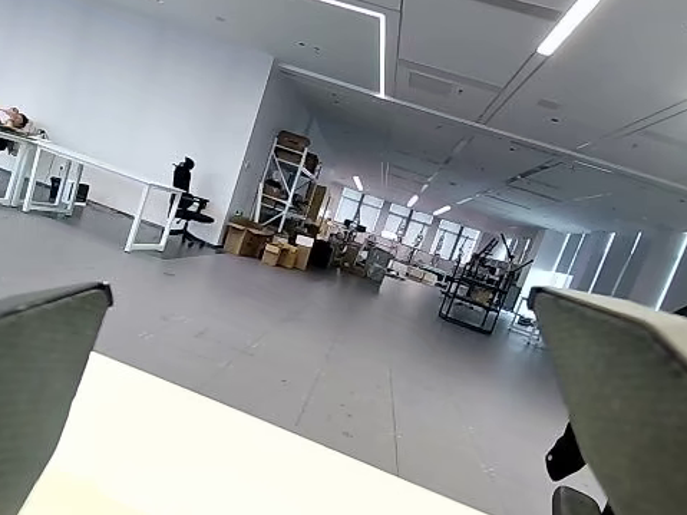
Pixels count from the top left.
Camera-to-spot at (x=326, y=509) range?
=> Approx. 34.5 cm.
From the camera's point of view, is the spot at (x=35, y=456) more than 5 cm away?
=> Yes.
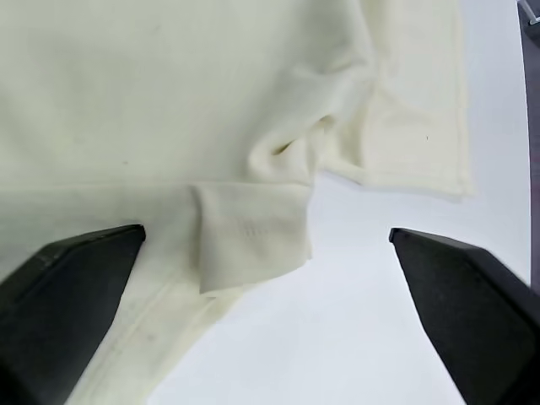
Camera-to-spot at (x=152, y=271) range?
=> Approx. 10.6 cm.
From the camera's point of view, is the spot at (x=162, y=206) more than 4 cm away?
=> Yes.
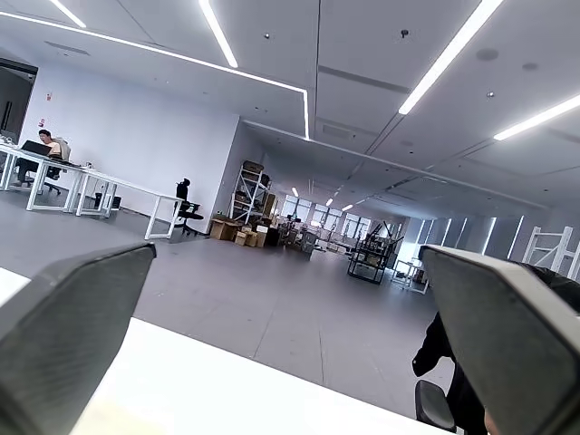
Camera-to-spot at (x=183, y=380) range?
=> Approx. 35.5 cm.
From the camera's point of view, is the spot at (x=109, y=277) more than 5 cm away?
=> Yes.
